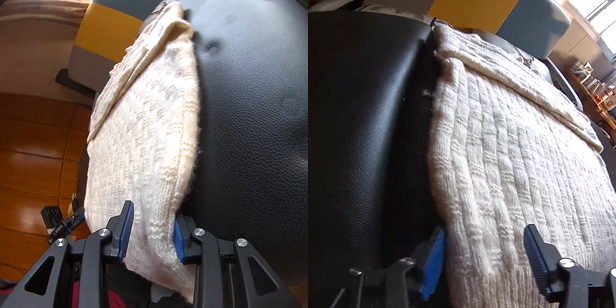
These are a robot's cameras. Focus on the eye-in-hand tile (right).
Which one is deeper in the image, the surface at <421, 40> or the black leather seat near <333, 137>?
surface at <421, 40>
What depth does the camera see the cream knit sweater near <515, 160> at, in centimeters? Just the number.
19.5
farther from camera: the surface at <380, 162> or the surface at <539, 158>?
surface at <539, 158>
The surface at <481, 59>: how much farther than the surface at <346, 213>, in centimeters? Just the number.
16.8
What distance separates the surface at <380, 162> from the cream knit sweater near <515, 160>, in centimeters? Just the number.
13.9
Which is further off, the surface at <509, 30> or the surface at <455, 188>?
surface at <509, 30>
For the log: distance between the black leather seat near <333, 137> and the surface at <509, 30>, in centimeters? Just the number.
104.2
